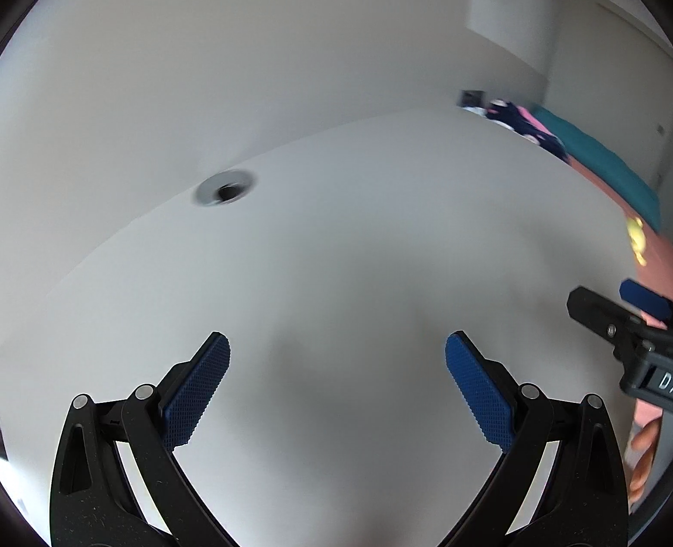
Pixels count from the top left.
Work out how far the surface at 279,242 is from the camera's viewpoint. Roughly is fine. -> Around 19 cm.
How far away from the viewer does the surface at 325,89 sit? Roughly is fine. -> Its depth is about 29 cm.
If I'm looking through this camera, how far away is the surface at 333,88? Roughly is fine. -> Estimated at 30 cm.
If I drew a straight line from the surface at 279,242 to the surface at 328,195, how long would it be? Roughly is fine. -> It's about 7 cm.
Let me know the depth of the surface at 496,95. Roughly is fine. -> 65 cm or so.
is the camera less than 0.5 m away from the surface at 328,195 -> Yes
